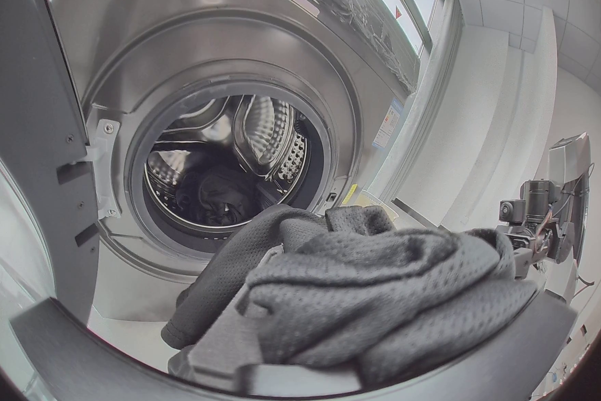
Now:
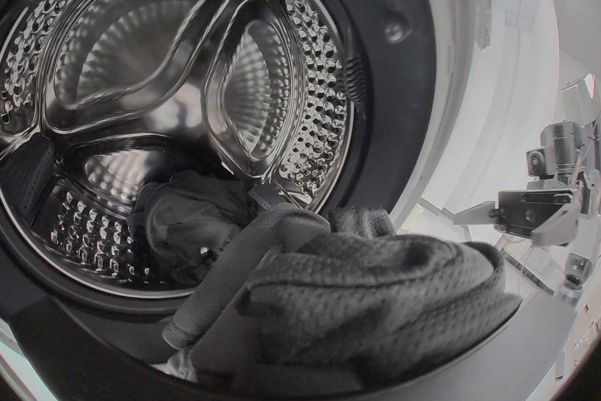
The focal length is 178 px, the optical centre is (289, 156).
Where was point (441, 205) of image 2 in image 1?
[437, 222]
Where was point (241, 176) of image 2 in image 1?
[251, 173]
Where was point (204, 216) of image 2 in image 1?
[229, 188]
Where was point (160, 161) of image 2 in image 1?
[201, 159]
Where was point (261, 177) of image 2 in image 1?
[265, 176]
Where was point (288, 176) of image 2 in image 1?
[283, 176]
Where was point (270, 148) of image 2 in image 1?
[272, 157]
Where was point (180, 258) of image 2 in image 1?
[213, 210]
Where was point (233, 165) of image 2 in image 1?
[247, 167]
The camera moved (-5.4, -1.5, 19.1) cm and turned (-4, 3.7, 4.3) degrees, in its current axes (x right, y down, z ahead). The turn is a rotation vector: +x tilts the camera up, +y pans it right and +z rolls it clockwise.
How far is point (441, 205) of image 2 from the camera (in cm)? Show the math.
In image 1: (437, 222)
Lens distortion: too large to triangulate
Depth by eye: about 167.3 cm
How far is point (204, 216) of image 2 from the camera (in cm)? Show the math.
In image 1: (229, 188)
Lens distortion: too large to triangulate
Depth by eye: about 19.4 cm
